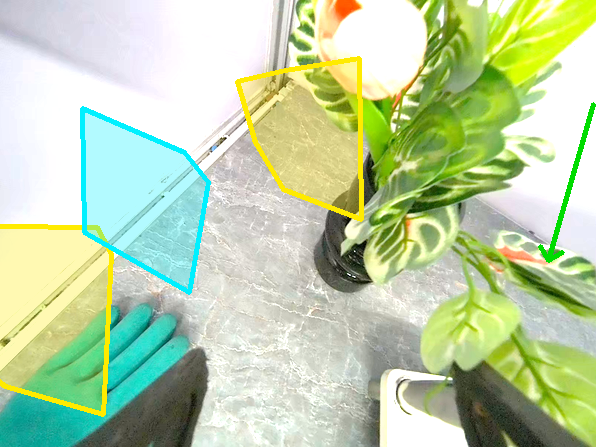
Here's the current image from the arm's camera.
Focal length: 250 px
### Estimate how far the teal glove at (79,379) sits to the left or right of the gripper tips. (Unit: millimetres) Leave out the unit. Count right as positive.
-209

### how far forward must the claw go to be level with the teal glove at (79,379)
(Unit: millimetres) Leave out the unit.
71

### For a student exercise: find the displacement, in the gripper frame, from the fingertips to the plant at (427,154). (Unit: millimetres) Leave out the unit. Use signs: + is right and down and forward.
[43, -64, 42]

